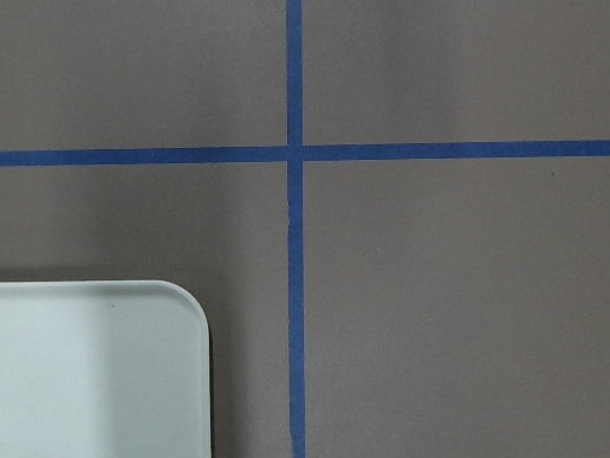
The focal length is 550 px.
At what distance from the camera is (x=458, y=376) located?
14.15 inches

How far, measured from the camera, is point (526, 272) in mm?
356

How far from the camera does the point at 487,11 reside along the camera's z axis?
34.9 cm

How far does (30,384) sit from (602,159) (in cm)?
39.8

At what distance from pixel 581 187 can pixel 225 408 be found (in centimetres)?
27.0

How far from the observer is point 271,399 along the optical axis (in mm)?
359

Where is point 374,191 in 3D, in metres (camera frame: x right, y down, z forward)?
(0.044, -0.024, 0.354)

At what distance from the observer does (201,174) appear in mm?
353

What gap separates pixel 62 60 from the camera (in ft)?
1.15

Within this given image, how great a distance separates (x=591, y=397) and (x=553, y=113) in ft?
0.60

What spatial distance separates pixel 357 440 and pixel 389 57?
0.25 m

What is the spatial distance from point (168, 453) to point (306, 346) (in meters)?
0.12

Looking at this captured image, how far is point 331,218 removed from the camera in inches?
13.95

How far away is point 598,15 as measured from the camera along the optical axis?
1.145ft

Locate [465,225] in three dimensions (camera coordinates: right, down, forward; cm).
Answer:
(10.3, -0.2, 35.5)

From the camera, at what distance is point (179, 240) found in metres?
0.35

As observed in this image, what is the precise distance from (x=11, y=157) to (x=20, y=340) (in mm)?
121

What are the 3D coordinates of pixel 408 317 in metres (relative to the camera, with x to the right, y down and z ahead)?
(0.067, 0.057, 0.357)
